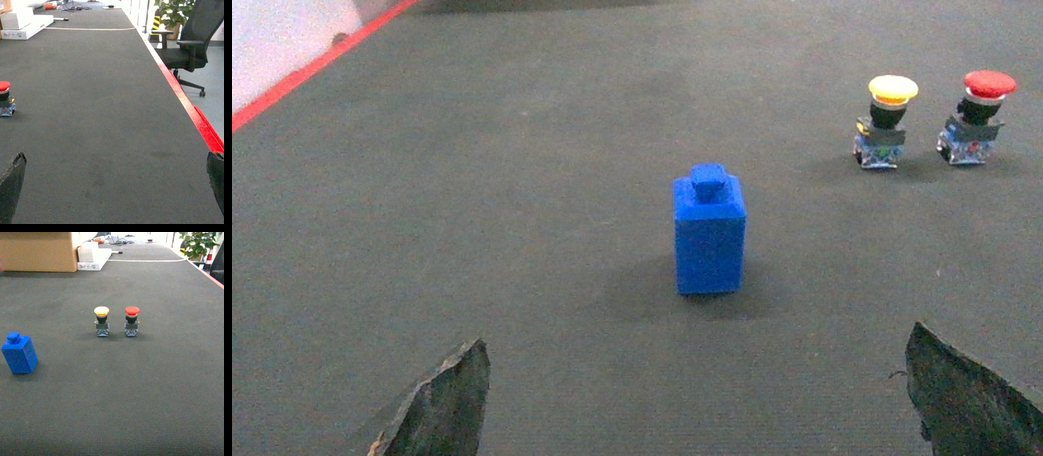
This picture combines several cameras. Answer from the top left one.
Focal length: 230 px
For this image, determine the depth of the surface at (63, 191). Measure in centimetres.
34.6
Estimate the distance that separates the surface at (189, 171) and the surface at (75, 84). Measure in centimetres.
43.2
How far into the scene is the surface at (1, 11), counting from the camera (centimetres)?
110.6
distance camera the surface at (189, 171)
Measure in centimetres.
40.4
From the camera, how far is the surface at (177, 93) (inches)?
27.1
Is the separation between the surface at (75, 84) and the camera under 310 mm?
no
